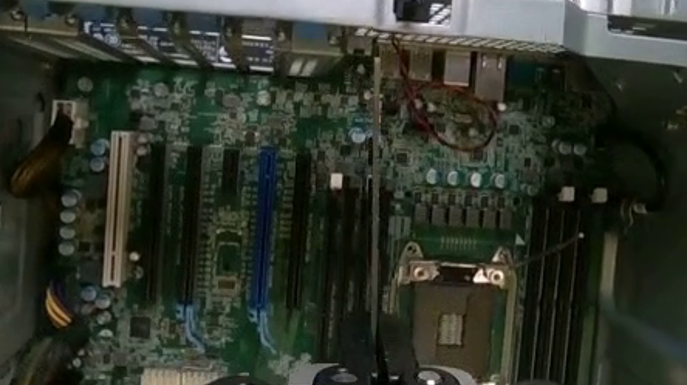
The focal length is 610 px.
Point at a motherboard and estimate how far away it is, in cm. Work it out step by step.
Pixel: (222, 197)
Opposite edges: (56, 250), (577, 228)
Size in the image = √((577 - 56)² + (250 - 228)²) = 521 px
True size ≈ 30.6 cm
Depth = focal length × true size / size in the image = 610 × 30.6 / 521 = 35.8 cm
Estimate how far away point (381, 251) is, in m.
0.361
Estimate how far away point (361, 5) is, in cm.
20.4
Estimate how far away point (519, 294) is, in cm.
37.1
